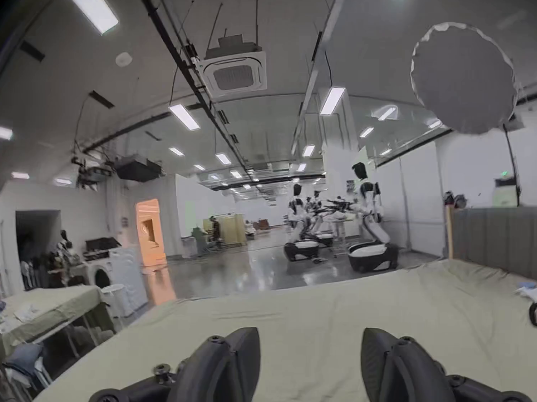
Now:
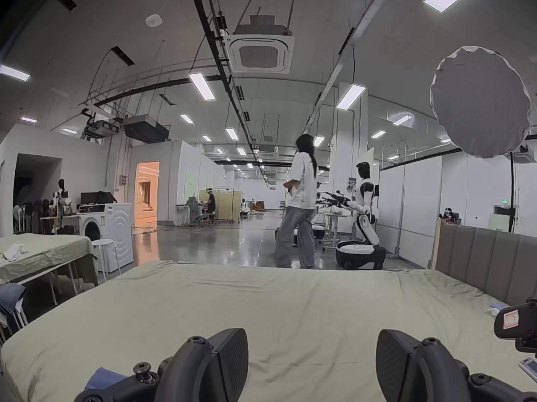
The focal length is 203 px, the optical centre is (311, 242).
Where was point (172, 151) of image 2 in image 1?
[167, 185]
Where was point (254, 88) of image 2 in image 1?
[236, 109]
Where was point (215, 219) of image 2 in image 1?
[223, 245]
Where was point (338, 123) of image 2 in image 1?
[325, 129]
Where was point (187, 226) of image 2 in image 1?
[197, 257]
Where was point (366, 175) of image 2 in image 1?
[364, 175]
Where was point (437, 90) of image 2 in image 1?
[418, 76]
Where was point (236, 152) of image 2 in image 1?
[230, 175]
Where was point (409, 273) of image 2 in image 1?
[427, 267]
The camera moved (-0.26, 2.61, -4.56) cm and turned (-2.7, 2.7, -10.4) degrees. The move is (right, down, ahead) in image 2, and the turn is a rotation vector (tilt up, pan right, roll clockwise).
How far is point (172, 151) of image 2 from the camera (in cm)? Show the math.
Match in image 1: (167, 185)
Lens distortion: too large to triangulate
Depth by eye ~ 563.3 cm
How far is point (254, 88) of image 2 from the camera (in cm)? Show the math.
Match in image 1: (236, 109)
Lens distortion: too large to triangulate
Depth by eye ~ 575.1 cm
